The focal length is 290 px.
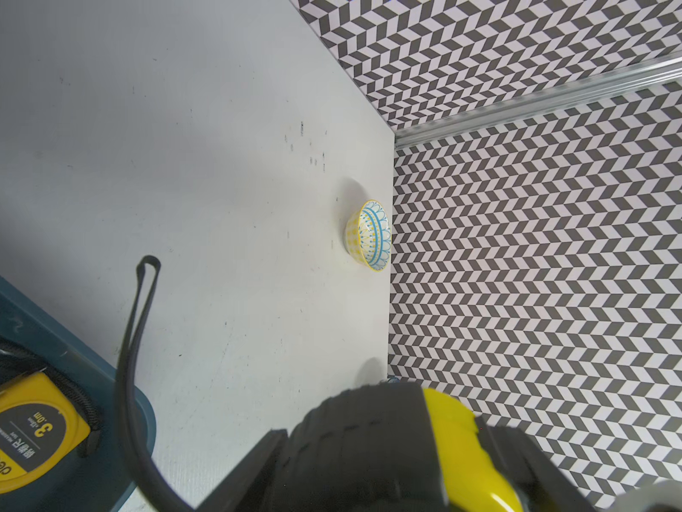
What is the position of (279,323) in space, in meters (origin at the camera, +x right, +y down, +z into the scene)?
(-0.087, 0.095, 0.433)

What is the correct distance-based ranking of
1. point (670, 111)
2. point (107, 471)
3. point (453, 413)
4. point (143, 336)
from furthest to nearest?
point (670, 111)
point (143, 336)
point (107, 471)
point (453, 413)

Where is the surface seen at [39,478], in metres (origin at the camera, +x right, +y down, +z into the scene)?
(-0.199, 0.138, 0.209)

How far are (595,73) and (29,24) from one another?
0.814 m

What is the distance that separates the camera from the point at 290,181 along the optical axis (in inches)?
18.40

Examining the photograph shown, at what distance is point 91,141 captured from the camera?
0.899 feet

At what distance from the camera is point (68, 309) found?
25.4 centimetres

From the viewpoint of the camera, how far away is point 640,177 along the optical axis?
499 mm

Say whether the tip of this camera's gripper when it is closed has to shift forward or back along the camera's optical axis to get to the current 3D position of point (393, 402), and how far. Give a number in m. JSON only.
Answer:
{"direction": "back", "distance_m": 0.018}

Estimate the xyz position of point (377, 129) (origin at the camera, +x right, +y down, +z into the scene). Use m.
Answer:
(0.101, -0.307, 0.754)

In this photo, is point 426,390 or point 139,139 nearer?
point 426,390

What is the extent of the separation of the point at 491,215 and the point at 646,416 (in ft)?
1.544

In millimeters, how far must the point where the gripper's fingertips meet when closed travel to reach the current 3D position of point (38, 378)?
252

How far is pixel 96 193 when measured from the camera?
27.5 cm

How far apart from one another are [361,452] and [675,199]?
0.751 metres

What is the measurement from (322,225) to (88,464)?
1.287ft

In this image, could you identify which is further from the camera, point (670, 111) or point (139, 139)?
point (670, 111)

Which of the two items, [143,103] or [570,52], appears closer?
[143,103]

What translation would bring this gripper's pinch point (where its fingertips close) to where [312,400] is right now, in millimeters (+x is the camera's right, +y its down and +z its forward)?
(-56, 175, 391)

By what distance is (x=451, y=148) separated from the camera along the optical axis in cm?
71.1

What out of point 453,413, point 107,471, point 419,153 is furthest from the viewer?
point 419,153

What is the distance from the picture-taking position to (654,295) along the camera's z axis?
18.76 inches

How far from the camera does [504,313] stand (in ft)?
2.049

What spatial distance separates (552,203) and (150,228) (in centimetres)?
70.9

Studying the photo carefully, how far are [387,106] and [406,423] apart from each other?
0.743 meters

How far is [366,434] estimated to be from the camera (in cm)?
6.8

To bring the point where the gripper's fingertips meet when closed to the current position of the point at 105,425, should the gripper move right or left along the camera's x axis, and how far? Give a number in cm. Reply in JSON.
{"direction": "left", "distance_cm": 19.1}
